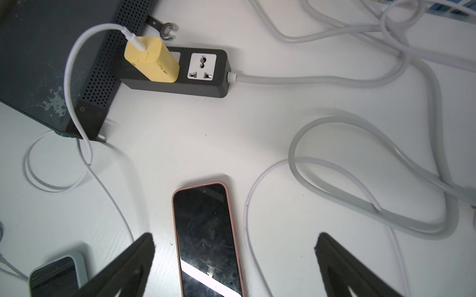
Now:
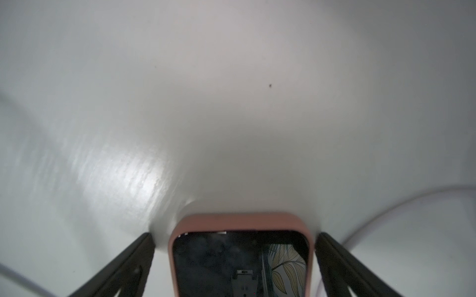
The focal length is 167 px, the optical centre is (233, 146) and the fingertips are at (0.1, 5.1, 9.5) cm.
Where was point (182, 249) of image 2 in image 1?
[177, 199]
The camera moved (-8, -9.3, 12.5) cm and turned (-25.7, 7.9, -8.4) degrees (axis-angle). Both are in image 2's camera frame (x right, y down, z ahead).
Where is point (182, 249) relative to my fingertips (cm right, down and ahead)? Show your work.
Same point in image 1: (177, 199)
Lens distortion: small
Corrected for the turn = (177, 199) rotated by (25.7, -7.9, 8.4) degrees = (150, 112)
Shift in y = 112 - 249 = -137 px
Pixels from centre = 112 - 146 = -34 px
Depth = (focal length * move down - pixels from centre * move ahead) / shift = (167 * (-9.3) - (-34) * 12.5) / (-137) = (-1553.1 - (-425)) / (-137) = -1128.1 / (-137) = 8.2 cm
Right of the camera ~ -2.5 cm
Down from the camera ~ 4.7 cm
From the fingertips = (right, down, depth) - fingertips = (-2.5, 4.7, 8.2) - (0.1, 5.1, 9.5) = (-2.6, -0.4, -1.3) cm
Between the fingers? maybe
